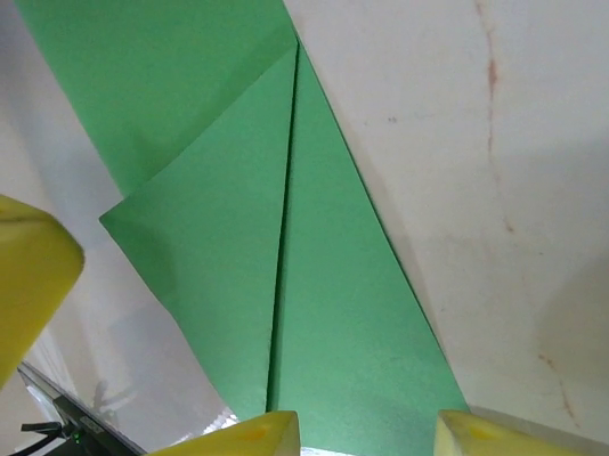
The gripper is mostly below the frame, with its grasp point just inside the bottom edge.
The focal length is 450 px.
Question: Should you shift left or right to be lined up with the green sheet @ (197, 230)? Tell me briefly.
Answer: Left, I think.

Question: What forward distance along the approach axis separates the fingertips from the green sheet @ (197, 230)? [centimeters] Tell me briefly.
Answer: The green sheet @ (197, 230): 5.7 centimetres.

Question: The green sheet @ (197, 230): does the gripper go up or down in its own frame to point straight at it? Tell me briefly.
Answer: The gripper should go up.

